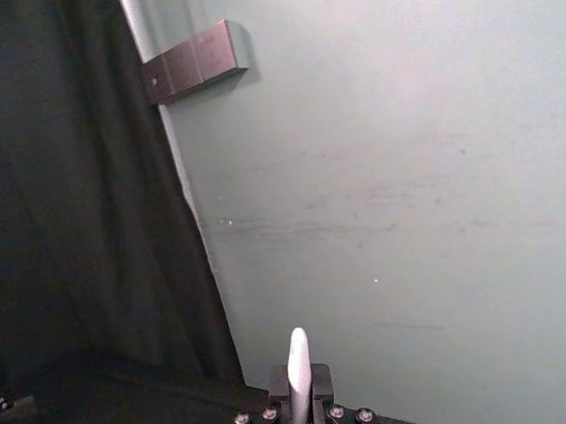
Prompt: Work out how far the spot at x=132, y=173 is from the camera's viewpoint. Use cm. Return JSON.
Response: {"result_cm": 91.3}

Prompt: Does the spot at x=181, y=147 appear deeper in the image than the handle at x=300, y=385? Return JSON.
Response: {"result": true}

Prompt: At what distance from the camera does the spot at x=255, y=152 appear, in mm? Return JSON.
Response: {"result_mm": 839}

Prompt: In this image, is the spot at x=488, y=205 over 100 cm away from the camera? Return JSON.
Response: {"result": false}

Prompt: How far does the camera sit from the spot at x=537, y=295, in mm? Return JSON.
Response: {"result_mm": 624}

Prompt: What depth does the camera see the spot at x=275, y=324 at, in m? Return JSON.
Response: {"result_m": 0.940}

